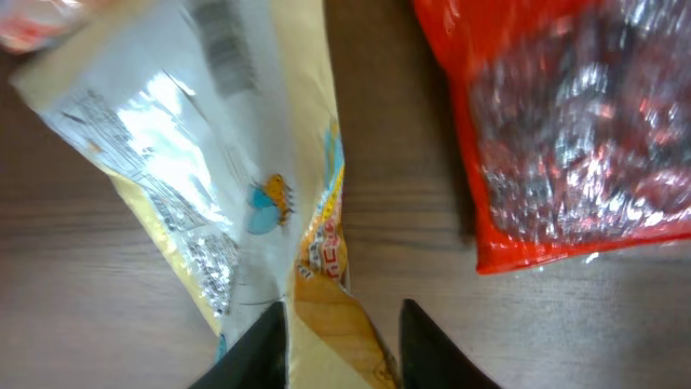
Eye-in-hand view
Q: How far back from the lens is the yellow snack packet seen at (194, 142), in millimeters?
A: 115 mm
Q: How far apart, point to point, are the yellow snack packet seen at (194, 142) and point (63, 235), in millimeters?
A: 135 mm
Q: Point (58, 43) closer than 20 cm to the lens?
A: yes
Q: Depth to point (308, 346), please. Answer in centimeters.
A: 12.2 cm
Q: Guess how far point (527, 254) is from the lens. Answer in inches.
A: 5.1 in
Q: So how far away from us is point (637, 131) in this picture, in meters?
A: 0.098 m
